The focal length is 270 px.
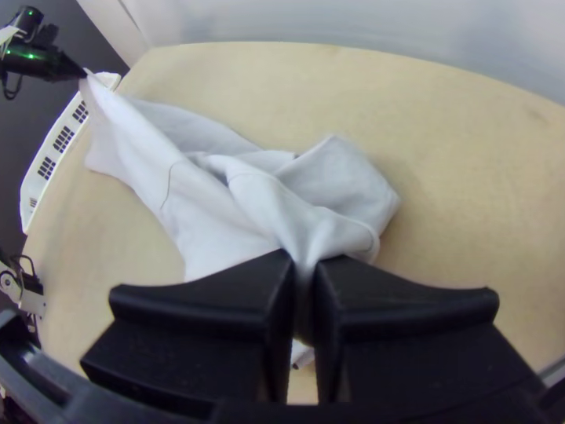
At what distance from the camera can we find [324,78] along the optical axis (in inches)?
12.44

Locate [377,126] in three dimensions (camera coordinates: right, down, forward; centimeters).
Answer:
(9.9, -8.9, 26.2)

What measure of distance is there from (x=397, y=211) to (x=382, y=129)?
0.09m

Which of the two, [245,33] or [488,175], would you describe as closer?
[488,175]

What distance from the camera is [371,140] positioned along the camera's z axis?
0.848 ft

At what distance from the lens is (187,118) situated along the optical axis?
33.9 cm

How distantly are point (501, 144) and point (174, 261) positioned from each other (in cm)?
37.5

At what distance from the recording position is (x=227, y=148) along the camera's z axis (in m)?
0.30

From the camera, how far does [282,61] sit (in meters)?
0.36

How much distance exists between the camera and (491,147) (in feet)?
0.68

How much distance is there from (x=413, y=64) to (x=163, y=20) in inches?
32.86

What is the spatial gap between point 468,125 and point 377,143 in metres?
0.11

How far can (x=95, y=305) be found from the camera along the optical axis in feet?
1.01

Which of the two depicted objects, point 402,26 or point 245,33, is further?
point 245,33

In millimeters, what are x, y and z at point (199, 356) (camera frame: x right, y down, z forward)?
(-14, 23, 38)

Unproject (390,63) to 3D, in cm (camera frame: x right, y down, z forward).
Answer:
(13.8, -19.0, 29.0)

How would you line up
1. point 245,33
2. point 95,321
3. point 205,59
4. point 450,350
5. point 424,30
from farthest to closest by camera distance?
1. point 245,33
2. point 205,59
3. point 424,30
4. point 95,321
5. point 450,350

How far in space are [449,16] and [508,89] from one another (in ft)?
0.56

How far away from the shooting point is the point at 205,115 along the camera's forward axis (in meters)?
0.37

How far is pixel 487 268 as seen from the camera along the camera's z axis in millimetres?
174

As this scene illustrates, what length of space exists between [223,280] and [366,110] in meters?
0.27

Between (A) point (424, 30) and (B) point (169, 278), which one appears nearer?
(B) point (169, 278)

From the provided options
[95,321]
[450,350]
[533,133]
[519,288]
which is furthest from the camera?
[95,321]
